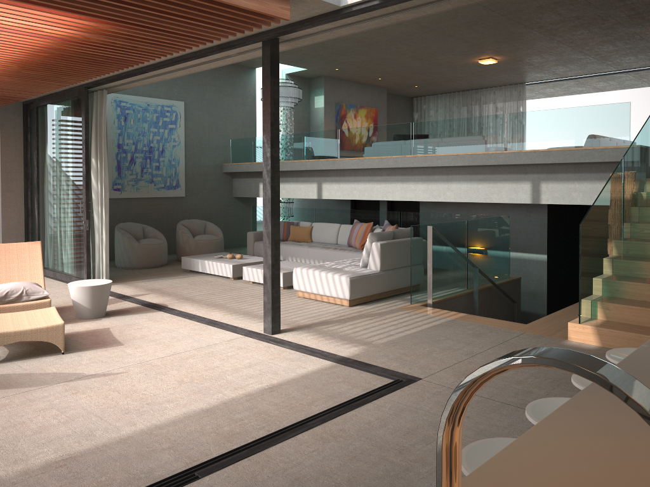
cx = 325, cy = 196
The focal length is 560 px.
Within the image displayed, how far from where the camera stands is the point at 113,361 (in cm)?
481

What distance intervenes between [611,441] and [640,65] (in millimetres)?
14391

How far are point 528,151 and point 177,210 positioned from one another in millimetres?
7383

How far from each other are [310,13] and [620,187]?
153 inches

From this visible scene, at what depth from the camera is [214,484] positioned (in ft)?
9.20

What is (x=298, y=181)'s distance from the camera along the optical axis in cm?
1157

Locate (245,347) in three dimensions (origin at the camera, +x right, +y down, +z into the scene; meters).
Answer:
(-0.74, 1.41, 5.20)

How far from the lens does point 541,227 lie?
9781mm

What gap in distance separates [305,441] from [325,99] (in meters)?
12.0

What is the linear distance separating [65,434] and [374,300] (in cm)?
436

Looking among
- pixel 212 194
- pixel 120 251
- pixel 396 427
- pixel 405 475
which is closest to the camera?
pixel 405 475

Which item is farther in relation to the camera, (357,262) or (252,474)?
(357,262)

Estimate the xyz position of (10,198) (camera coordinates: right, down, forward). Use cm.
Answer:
(-543, 4, 968)

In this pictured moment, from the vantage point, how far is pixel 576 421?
1410mm

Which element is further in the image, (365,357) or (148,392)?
(365,357)

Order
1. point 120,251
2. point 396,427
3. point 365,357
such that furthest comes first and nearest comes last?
1. point 120,251
2. point 365,357
3. point 396,427

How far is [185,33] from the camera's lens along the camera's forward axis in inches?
184

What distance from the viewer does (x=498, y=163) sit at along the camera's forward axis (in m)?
8.22

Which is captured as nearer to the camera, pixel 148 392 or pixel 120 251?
pixel 148 392

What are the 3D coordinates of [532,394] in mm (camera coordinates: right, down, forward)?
(1469, 1406, 3975)

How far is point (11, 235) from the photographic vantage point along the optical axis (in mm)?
9690

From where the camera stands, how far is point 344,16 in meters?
4.72

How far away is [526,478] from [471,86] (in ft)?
52.5
